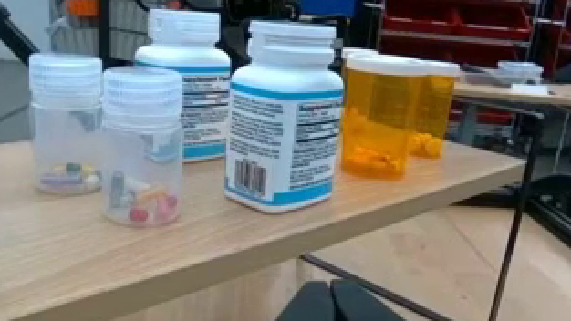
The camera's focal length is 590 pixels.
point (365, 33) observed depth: 449.1cm
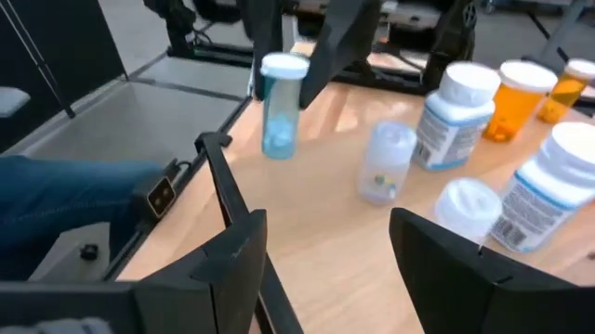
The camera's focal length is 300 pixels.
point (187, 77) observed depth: 236.2cm
